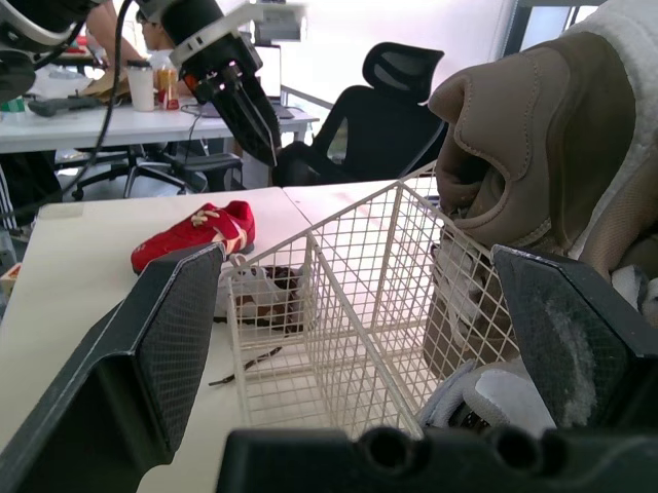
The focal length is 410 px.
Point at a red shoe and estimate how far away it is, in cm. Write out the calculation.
Position in the image: (229, 225)
Endpoints: (140, 244), (254, 223)
Span in pixels = sqrt((254 - 140)**2 + (244 - 223)**2) = 116 px
Actual span ~ 14.4 cm
Distance from the camera = focal length * actual span / span in pixels = 410 * 14.4 / 116 = 50.9 cm
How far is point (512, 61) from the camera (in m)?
0.176
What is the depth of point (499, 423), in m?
0.133
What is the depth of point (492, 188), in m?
0.214
